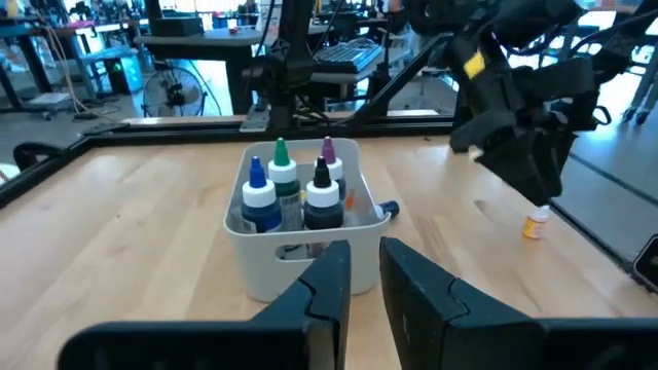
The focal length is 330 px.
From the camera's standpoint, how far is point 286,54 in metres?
0.56

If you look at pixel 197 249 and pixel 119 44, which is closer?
pixel 197 249

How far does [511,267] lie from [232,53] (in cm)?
94.2

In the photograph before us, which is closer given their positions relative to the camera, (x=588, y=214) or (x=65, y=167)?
(x=65, y=167)

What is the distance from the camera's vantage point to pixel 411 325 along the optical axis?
77 millimetres

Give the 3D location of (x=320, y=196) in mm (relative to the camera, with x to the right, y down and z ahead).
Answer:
(-9, 7, 271)

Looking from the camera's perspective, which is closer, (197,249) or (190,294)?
(190,294)

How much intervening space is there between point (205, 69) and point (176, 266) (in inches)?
128.52

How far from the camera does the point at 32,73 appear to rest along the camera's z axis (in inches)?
136.48

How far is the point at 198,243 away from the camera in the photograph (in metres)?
0.38

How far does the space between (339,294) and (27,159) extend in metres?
0.71

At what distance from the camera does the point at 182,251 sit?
0.36m

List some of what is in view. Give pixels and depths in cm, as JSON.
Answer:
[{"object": "tray", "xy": [257, 247], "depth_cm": 25.7}]

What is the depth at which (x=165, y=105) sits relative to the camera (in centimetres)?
314.1

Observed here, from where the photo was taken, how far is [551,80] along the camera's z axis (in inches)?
12.51

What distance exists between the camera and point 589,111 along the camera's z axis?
0.66 m

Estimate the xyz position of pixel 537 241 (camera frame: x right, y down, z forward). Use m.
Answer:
(0.230, 0.059, 0.371)

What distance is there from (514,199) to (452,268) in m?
0.18
